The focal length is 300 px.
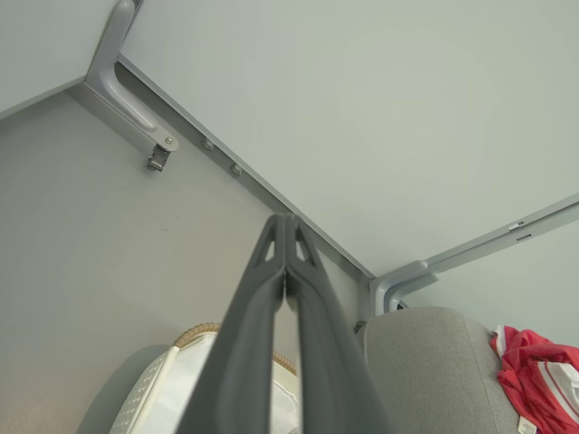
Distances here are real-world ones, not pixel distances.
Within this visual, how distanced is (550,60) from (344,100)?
1.131 ft

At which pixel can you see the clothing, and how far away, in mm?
[547,382], 462 mm

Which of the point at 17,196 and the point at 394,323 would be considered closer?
the point at 17,196

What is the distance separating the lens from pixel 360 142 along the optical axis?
2.085 feet

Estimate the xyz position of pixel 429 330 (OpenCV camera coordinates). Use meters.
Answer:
(0.271, 0.218, 0.585)

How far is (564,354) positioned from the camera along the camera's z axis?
18.36 inches

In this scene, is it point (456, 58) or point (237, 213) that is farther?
point (237, 213)

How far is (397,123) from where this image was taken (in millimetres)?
597

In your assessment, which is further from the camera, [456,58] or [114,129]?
[114,129]

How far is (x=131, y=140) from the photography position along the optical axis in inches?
23.14

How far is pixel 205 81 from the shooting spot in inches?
23.08

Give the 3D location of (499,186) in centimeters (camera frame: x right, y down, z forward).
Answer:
(46.1, -6.7, 66.0)

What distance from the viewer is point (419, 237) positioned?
78.7 cm

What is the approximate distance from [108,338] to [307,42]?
0.578 metres

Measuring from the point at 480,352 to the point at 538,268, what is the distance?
0.420 meters

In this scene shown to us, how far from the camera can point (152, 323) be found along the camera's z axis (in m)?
0.463

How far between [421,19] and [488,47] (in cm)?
12.4

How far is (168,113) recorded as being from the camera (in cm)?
69.7
